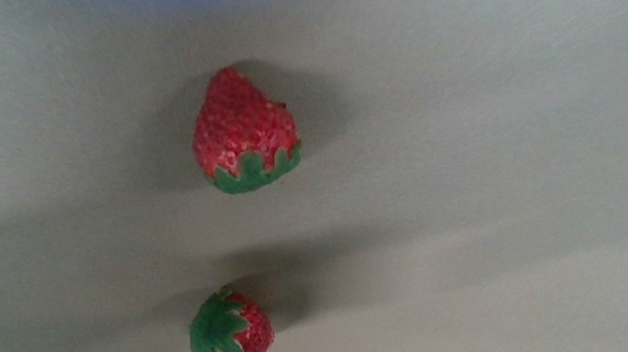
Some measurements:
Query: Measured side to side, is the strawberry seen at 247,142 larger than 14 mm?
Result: Yep
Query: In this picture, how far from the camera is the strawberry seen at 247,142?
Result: 133 mm
